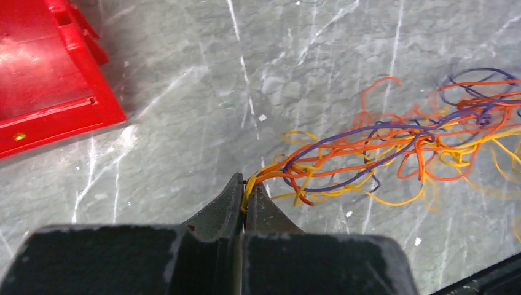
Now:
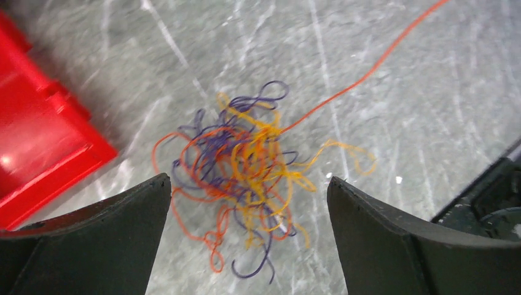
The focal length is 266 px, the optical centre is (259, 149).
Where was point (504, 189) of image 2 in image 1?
[519, 285]
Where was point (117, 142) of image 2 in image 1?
[129, 102]
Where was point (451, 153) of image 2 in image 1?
[480, 231]
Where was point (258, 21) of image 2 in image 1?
[335, 14]
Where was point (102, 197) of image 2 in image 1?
[93, 161]
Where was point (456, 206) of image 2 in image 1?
[463, 287]
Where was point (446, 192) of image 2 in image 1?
[460, 269]
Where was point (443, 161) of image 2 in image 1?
[469, 237]
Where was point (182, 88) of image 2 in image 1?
[225, 62]
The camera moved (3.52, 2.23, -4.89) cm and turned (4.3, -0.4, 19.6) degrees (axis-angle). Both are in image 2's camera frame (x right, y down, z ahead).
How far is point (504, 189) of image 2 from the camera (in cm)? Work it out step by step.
Same point in image 1: (519, 285)
Lens distortion: small
Corrected for the turn = (519, 285) rotated by (-4.3, 0.4, -19.6) degrees = (565, 211)
Parallax in x = 565 - 504 = 61 px
Pixels from centre = 565 - 259 = 306 px
Depth = (focal length × move right - pixels from centre × move ahead) / parallax = (266 × 3.52 - 306 × (-4.89)) / 61 = (936.32 - (-1496.34)) / 61 = 2432.66 / 61 = 39.9 cm
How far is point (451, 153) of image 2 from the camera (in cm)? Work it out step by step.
Same point in image 1: (480, 231)
Lens distortion: small
Corrected for the turn = (480, 231) rotated by (-4.3, 0.4, -19.6) degrees = (505, 172)
Parallax in x = 505 - 451 = 54 px
Pixels from centre = 505 - 259 = 246 px
Depth = (focal length × move right - pixels from centre × move ahead) / parallax = (266 × 3.52 - 246 × (-4.89)) / 54 = (936.32 - (-1202.94)) / 54 = 2139.26 / 54 = 39.6 cm
